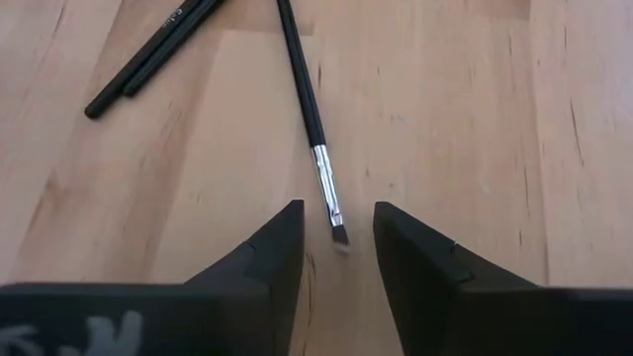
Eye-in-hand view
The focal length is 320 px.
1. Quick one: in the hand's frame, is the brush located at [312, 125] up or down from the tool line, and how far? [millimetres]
32 mm up
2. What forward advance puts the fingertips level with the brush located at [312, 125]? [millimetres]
about 27 mm
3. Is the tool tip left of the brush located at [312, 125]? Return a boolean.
false
